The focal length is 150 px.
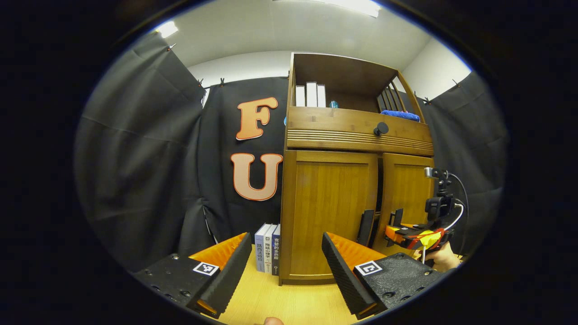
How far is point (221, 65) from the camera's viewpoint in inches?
45.56

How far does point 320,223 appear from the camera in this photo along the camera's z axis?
36.5 centimetres

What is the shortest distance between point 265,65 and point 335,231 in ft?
5.098

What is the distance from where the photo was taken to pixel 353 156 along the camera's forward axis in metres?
0.368

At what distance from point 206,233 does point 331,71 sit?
1357 mm

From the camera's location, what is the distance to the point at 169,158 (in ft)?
1.892

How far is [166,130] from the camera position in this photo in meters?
0.554

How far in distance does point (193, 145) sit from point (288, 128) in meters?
0.704

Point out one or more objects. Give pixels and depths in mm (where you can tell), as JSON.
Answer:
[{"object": "black handle", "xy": [366, 221], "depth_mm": 332}, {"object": "blue cloth", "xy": [399, 115], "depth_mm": 396}, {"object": "round black knob", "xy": [381, 129], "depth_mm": 337}, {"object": "wooden shoe cabinet", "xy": [328, 276]}]

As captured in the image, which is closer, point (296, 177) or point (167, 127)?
point (296, 177)

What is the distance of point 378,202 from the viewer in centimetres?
36.3

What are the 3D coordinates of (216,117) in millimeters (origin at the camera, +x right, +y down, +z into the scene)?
(-498, -375, 869)

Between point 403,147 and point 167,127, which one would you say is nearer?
point 403,147

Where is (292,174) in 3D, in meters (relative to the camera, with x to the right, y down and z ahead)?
(0.011, 0.027, 0.379)

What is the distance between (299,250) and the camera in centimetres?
36.6

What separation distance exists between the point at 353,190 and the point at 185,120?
976 mm

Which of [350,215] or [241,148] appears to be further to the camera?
[241,148]

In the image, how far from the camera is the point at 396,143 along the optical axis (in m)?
0.361
